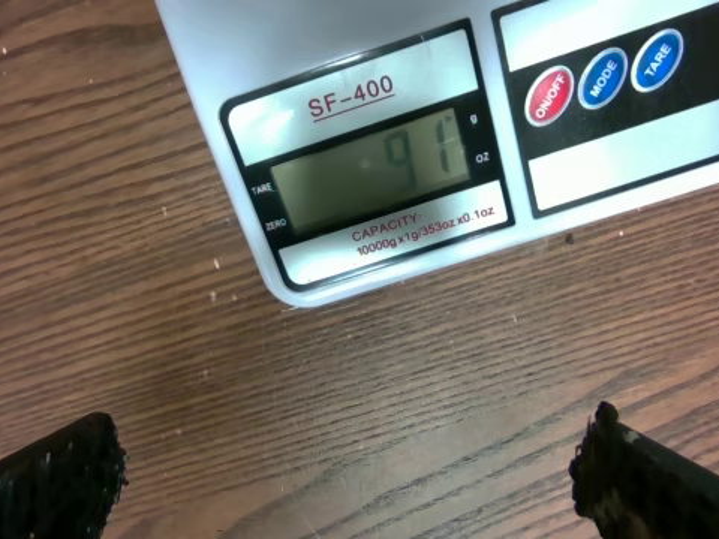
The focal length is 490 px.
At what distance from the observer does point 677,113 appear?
0.130m

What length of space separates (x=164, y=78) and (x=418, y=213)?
8.6 centimetres

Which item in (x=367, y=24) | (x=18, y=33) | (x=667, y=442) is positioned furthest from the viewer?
(x=667, y=442)

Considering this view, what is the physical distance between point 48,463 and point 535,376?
0.140 meters

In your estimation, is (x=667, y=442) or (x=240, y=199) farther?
(x=667, y=442)

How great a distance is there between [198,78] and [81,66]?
0.049m

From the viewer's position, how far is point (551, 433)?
0.553 feet

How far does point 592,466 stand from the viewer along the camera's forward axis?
0.096 m

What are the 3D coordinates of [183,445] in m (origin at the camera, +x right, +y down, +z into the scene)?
(-0.062, 0.062, 0.170)

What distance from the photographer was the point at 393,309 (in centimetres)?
16.0

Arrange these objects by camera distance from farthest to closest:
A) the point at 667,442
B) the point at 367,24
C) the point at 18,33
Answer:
the point at 667,442, the point at 18,33, the point at 367,24

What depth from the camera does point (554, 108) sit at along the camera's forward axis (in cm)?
12.9

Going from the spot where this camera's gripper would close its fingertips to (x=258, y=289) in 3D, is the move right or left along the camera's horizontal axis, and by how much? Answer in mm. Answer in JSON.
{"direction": "left", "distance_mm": 32}

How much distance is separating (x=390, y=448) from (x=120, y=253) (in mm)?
112

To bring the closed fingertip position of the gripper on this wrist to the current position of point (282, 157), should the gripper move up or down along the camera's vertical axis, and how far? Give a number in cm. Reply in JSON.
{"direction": "up", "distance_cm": 6.4}

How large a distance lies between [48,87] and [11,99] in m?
0.012

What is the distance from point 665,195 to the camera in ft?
0.452

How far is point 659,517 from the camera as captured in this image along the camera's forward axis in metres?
0.075

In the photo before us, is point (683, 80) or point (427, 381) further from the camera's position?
point (427, 381)

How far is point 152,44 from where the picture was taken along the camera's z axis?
0.143 metres

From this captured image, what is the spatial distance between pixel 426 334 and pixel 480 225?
1.69 inches

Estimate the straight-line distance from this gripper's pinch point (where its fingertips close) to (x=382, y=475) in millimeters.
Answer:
87

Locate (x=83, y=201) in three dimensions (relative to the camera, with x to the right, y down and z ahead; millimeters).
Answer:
(-87, -22, 153)

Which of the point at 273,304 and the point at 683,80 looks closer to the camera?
the point at 683,80

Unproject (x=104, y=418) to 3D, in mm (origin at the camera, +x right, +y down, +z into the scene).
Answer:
(-49, 28, 92)

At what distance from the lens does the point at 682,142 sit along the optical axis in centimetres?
13.3

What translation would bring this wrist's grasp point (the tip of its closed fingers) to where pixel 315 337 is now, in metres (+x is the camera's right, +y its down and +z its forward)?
(-0.014, -0.011, 0.067)
